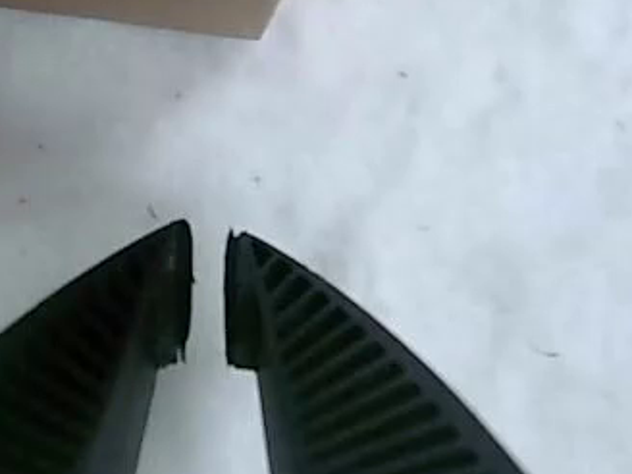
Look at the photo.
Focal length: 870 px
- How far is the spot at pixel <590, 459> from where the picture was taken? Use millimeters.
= 168
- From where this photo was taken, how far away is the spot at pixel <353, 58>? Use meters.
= 0.164
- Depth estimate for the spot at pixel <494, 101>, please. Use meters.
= 0.166
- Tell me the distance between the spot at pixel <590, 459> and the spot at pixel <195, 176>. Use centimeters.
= 8.9
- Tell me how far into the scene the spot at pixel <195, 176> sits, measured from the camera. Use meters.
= 0.162
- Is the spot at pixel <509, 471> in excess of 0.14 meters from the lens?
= no
